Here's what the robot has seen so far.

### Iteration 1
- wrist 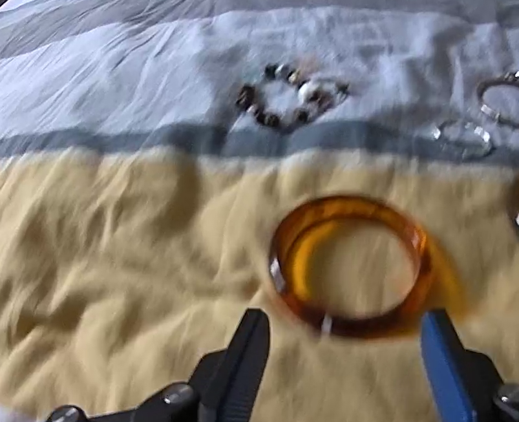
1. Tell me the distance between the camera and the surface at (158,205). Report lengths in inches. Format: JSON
{"result_in": 8.6}
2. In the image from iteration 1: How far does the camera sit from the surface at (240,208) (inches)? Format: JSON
{"result_in": 8.4}
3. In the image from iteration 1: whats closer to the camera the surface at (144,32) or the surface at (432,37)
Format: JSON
{"result": "surface at (432,37)"}

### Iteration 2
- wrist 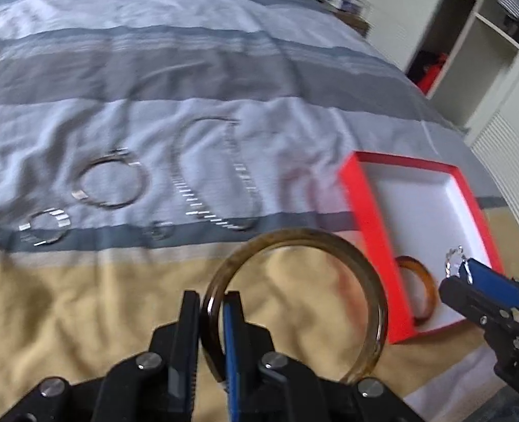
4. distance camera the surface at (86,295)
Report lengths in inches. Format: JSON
{"result_in": 8.0}
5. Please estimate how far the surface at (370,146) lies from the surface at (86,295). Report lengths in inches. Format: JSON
{"result_in": 15.4}
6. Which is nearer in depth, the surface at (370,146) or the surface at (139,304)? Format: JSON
{"result": "surface at (139,304)"}
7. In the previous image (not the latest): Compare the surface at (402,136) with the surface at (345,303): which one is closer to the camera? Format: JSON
{"result": "surface at (345,303)"}

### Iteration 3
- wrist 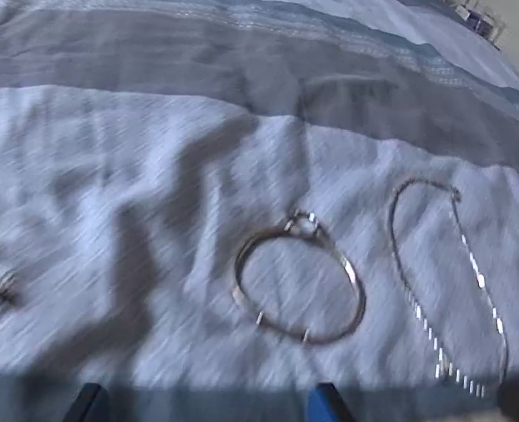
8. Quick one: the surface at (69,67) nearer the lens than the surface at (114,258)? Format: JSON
{"result": false}
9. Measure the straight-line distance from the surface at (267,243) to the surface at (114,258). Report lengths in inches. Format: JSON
{"result_in": 3.1}
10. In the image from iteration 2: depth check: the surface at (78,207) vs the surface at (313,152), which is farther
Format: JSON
{"result": "surface at (313,152)"}
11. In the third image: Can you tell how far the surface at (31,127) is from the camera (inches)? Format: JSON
{"result_in": 7.8}
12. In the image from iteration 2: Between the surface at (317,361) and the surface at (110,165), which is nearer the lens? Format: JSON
{"result": "surface at (317,361)"}
